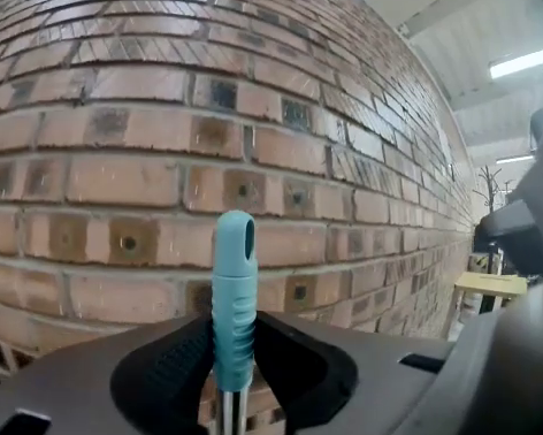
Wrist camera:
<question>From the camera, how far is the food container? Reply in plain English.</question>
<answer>I can't answer that: there isn't a food container in the photo.</answer>
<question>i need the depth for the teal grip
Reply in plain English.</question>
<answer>Roughly 8.4 cm.</answer>
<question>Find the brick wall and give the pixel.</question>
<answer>column 154, row 158</answer>
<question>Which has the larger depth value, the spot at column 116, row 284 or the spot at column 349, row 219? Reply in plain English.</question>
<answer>The spot at column 349, row 219 is the more distant one.</answer>
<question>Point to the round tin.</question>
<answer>I don't see a round tin.</answer>
